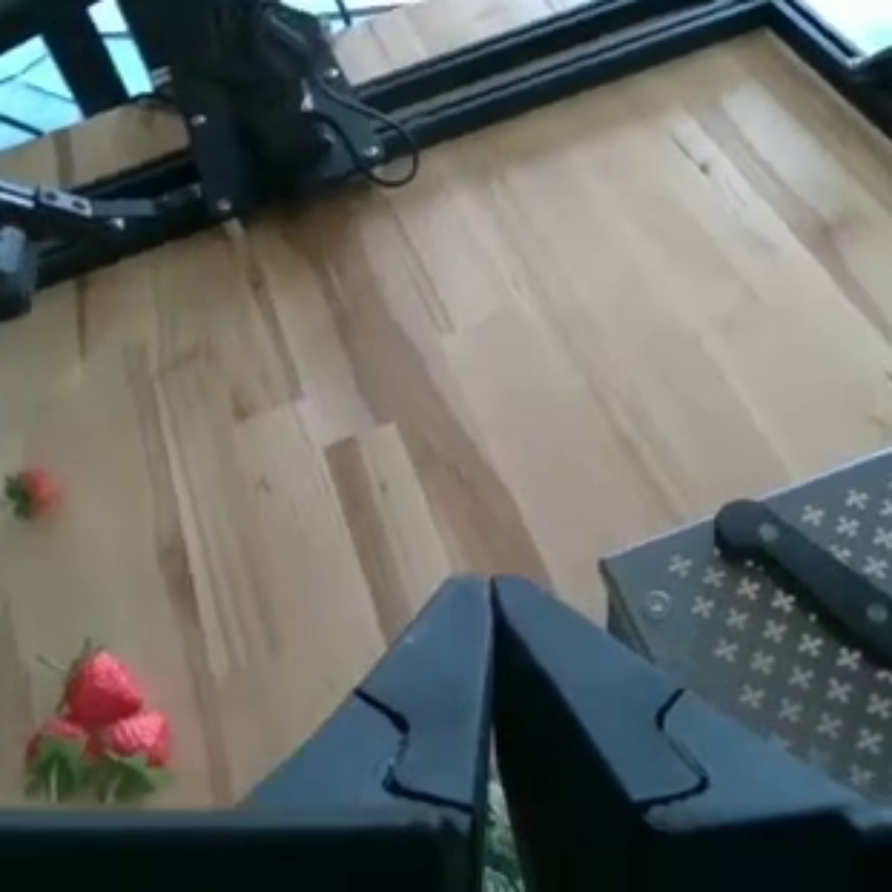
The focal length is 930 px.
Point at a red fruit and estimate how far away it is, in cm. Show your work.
Pixel: (101, 695)
Edges: (68, 671), (133, 714)
Size in pixels = √((133 − 68)² + (714 − 671)²) = 78 px
Physical size ≈ 3.8 cm
Distance = focal length × physical size ÷ size in pixels = 930 × 3.8 ÷ 78 = 45.3 cm
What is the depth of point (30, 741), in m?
0.440
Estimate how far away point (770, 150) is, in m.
0.603
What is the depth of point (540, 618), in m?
0.090
